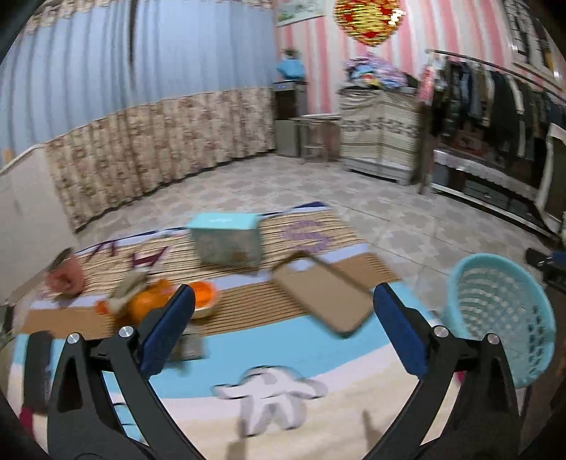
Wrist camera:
Hey, which is nearer the camera, the surface at [293, 191] or the surface at [346, 242]?
Answer: The surface at [346, 242]
Please tell me the depth of the surface at [271, 141] as seen from the camera.
Answer: Approx. 9.8 ft
How much distance separates the camera from the surface at [394, 381]?
Answer: Approx. 0.5 ft
How far apart, point to point, are the surface at [347, 153] and the surface at [389, 185]?
Answer: Approx. 1.8 ft
Camera distance of the surface at [389, 185]?
Answer: Approx. 6.0 ft
How far away from the viewer does the surface at [347, 153] sit?
Answer: Approx. 6.9 ft
